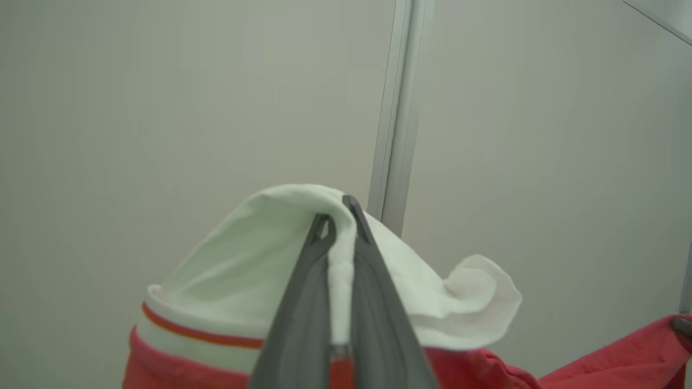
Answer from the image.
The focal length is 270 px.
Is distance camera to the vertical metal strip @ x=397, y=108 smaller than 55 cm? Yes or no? Yes.
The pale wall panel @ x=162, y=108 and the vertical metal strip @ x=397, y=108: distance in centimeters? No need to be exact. 33
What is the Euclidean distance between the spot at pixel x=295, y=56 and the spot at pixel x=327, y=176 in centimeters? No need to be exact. 18
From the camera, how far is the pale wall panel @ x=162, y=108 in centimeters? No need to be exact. 32
